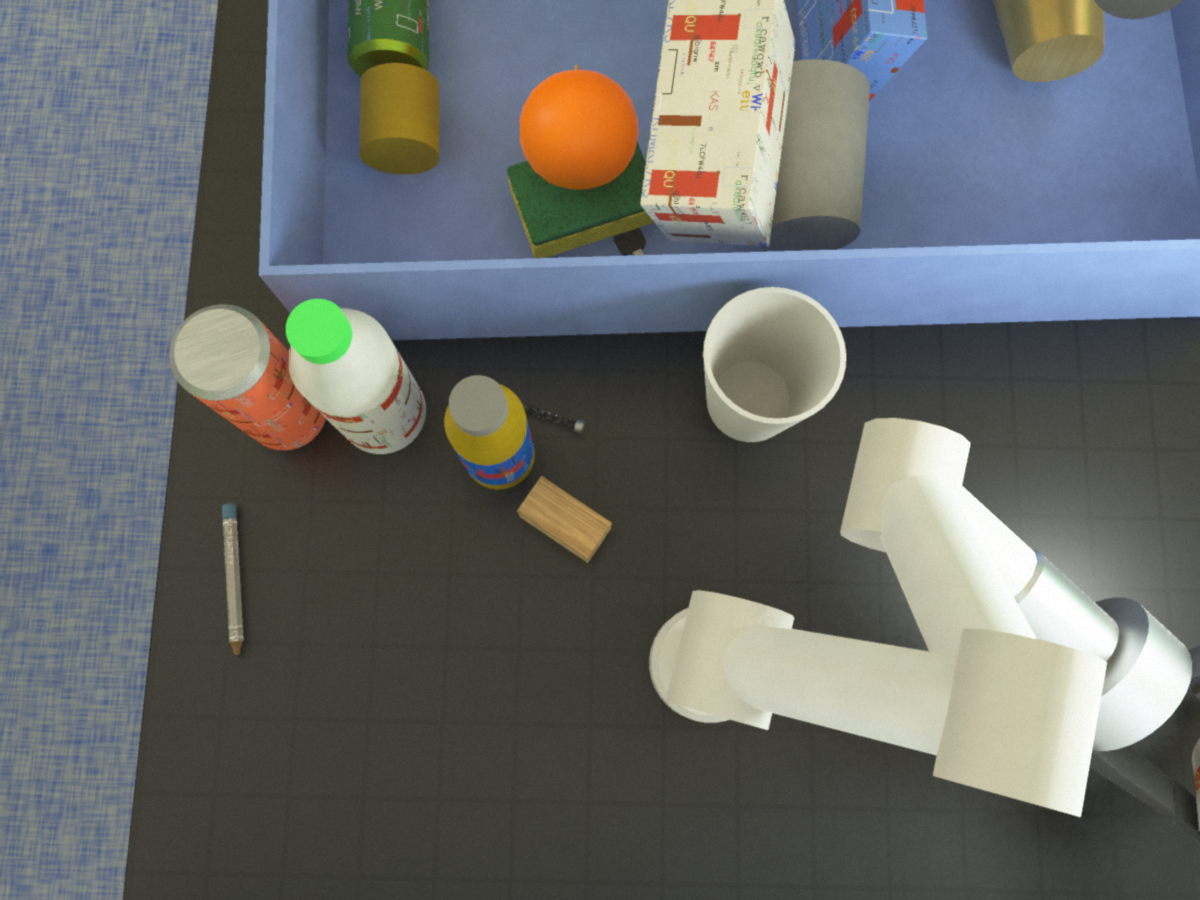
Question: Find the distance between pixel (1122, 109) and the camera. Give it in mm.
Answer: 744 mm.

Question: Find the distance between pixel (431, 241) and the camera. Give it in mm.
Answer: 722 mm.

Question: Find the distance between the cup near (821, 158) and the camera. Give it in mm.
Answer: 647 mm.

